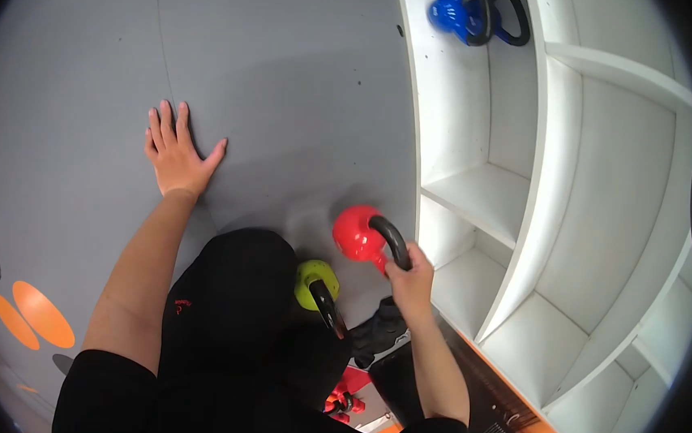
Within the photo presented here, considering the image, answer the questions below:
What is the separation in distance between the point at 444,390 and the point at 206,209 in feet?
1.755

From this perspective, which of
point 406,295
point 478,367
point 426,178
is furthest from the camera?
point 478,367

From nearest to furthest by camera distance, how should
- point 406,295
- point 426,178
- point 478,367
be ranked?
point 406,295, point 426,178, point 478,367

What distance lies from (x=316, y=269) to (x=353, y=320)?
1.155 ft

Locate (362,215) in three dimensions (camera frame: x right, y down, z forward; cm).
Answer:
(3.1, -0.2, 45.8)

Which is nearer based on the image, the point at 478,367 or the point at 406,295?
the point at 406,295

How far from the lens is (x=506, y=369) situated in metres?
0.449

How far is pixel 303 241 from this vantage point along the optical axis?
1.780 ft

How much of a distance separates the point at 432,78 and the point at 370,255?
424 mm

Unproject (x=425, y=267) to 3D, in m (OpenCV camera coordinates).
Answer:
(0.129, 0.082, 0.384)

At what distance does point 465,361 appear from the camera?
1072mm

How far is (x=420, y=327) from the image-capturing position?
0.357 m

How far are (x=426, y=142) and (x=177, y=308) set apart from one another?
611mm

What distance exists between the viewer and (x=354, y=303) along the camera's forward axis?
0.757 m

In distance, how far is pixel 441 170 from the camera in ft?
2.035

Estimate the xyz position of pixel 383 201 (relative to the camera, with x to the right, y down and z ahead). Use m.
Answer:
(0.090, -0.035, 0.590)

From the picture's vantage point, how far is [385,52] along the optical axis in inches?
17.18

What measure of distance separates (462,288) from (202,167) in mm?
841

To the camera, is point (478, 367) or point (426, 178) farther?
point (478, 367)

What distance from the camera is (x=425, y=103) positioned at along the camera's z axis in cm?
51.3

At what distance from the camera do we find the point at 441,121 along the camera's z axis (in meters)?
0.558

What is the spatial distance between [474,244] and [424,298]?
642 mm
